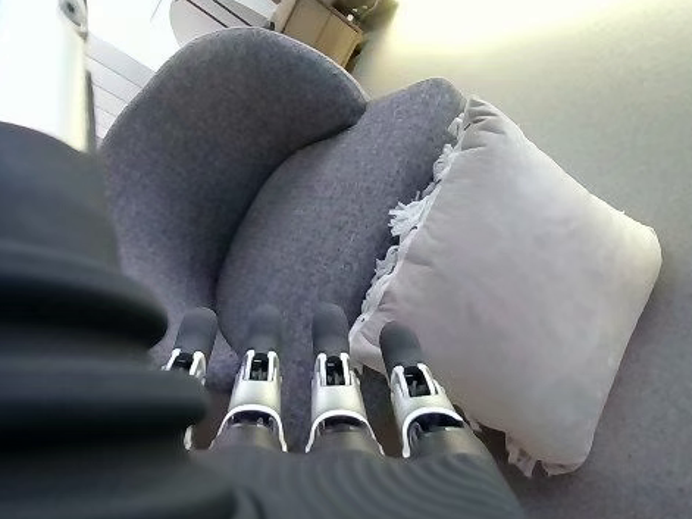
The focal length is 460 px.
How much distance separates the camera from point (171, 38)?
191.8 centimetres

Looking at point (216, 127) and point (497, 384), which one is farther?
point (216, 127)

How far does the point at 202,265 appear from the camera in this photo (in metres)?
1.094

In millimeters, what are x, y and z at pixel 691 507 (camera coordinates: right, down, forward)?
(398, 288, 634)

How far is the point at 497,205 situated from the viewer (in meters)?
0.619

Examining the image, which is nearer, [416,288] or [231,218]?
[416,288]

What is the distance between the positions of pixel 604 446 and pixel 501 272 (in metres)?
0.308

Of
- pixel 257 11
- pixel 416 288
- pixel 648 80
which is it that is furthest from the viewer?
pixel 257 11

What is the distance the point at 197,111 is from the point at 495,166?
2.354 feet

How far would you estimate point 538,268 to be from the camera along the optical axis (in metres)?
0.629

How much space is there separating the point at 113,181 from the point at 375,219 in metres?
0.719

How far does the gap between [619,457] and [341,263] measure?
1.469 feet

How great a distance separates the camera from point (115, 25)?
180.3 cm

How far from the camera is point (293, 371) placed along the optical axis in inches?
26.57

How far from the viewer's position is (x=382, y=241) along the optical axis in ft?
2.304

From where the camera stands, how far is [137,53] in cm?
187.3

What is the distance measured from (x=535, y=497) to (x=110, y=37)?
6.915ft

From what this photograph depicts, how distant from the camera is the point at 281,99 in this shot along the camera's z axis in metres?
0.912

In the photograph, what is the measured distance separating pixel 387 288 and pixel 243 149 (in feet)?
2.046

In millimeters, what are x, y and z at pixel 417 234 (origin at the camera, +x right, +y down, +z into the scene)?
(95, -36, 642)

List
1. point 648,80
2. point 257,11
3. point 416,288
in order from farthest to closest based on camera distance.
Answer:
1. point 257,11
2. point 648,80
3. point 416,288

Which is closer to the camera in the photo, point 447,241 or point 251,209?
point 447,241

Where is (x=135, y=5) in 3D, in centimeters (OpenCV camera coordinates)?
(-90.5, -109.7, 181.4)
